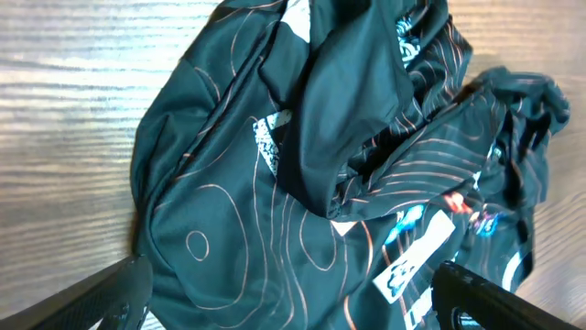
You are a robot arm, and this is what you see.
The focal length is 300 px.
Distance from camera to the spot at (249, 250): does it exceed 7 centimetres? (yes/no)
yes
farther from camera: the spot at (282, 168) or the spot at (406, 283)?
the spot at (406, 283)
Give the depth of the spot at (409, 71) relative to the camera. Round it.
about 22 centimetres
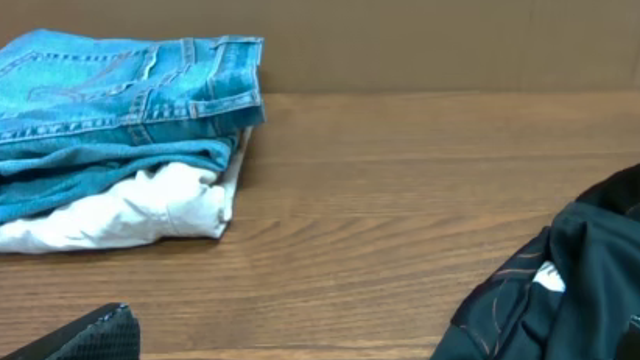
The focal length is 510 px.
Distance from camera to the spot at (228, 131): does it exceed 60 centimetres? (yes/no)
no
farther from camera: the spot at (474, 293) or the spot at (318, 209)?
the spot at (318, 209)
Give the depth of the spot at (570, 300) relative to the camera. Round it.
about 28 centimetres
